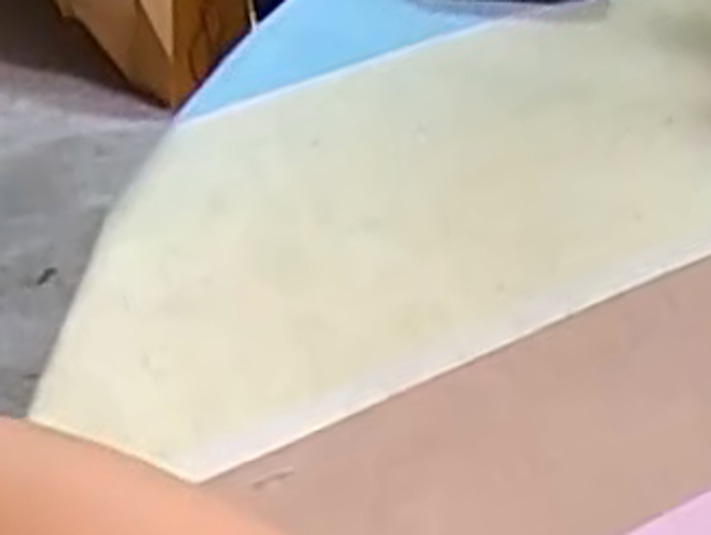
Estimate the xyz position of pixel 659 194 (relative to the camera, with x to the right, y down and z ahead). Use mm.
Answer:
(96, -23, 462)

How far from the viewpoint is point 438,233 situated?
437mm

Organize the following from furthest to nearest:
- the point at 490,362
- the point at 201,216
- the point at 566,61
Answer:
the point at 566,61 > the point at 201,216 > the point at 490,362

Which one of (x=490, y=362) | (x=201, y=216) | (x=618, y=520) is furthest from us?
(x=201, y=216)

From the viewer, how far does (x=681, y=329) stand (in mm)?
413

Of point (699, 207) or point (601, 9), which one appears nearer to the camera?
point (699, 207)

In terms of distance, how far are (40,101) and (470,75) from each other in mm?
1533

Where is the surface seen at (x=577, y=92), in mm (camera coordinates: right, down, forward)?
(76, -60, 500)

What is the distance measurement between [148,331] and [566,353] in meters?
0.116

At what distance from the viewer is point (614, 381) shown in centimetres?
39.7

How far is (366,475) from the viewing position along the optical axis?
36.9 centimetres

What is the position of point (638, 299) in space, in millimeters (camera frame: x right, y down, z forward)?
(82, 9, 424)

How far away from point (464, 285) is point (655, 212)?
0.074 meters

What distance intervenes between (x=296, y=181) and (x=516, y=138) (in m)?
0.075

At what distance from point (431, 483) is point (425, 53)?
0.201m

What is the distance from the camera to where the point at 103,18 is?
1979 millimetres

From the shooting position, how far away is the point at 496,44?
1.717ft

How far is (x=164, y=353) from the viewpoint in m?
0.402

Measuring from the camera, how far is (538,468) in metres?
0.370

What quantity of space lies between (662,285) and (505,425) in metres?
0.076

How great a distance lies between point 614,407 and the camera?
15.33 inches

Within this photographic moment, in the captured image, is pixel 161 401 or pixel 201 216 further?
pixel 201 216
